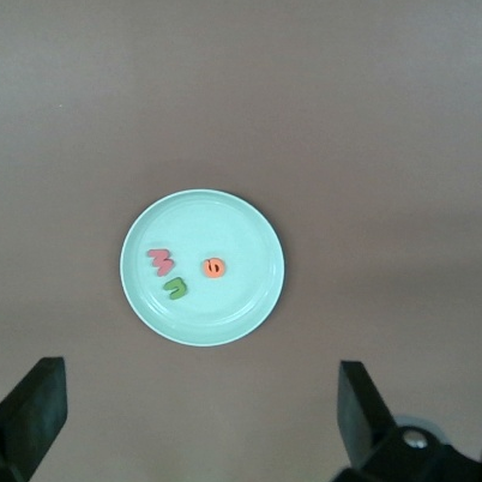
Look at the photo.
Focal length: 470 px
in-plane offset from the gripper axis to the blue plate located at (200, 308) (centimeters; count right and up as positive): (-3.1, -12.4)
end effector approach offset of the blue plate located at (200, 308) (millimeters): 412
